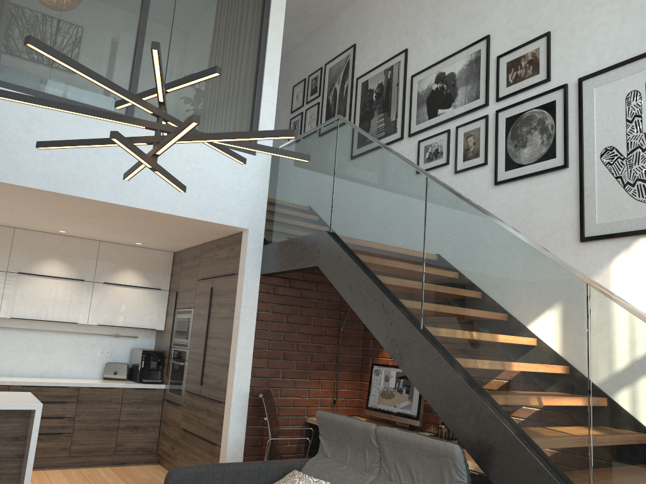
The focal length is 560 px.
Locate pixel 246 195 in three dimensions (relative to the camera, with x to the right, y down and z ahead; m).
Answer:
(-0.69, -0.42, 5.11)

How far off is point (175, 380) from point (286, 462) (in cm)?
380

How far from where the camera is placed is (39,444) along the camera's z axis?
5.56 m

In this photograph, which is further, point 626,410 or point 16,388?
point 16,388

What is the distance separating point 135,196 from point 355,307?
2.07 m

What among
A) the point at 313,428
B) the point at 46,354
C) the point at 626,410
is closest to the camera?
the point at 626,410

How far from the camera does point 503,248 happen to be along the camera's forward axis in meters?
2.88

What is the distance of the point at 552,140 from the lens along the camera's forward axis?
4.09m

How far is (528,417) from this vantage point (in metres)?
2.60

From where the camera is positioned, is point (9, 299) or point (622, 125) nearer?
point (622, 125)

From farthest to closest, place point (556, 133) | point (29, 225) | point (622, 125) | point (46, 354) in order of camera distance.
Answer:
1. point (46, 354)
2. point (29, 225)
3. point (556, 133)
4. point (622, 125)

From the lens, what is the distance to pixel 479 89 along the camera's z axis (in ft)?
15.8

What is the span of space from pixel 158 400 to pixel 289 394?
1.94 metres

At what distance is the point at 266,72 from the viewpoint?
538 cm

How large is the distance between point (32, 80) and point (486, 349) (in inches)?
150

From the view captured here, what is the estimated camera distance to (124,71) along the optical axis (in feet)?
15.3

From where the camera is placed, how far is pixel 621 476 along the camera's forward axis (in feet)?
7.26

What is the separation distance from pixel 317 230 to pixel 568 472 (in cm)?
258

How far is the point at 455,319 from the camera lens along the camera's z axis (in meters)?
3.08

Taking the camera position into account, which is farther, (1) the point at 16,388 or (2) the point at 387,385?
(1) the point at 16,388

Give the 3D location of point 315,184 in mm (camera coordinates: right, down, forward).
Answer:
(-60, -475, 4604)

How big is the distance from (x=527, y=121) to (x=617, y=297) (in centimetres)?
232

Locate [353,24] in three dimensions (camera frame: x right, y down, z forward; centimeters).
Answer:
(37, -264, 678)
